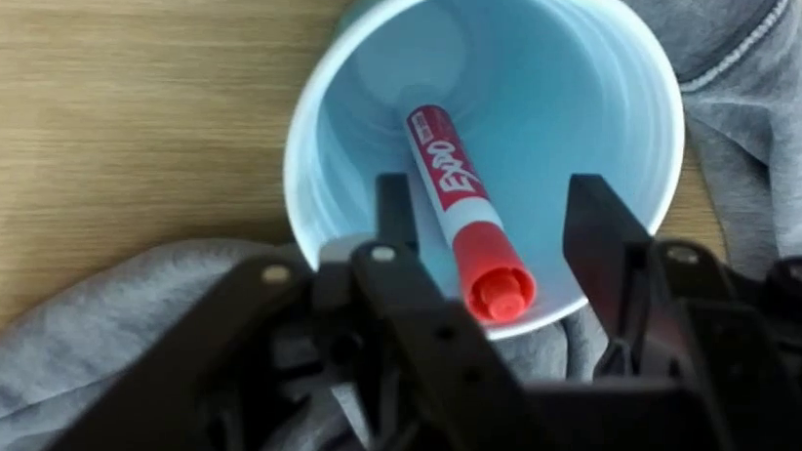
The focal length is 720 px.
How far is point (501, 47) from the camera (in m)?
0.260
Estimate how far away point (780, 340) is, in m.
0.114
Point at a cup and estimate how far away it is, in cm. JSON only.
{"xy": [505, 40], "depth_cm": 25.7}
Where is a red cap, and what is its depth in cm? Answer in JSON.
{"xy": [497, 282], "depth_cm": 18.1}
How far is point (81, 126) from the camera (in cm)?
27.9
